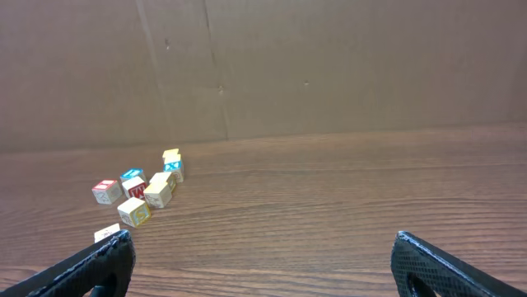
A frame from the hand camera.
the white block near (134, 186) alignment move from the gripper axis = left by 0.213 m; down by 0.172 m
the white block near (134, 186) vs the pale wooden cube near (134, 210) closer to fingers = the pale wooden cube
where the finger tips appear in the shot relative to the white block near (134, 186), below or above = below
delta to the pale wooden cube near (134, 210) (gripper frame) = left by 0.186 m; down by 0.174 m; forward by 0.241 m
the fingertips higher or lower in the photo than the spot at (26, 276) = higher
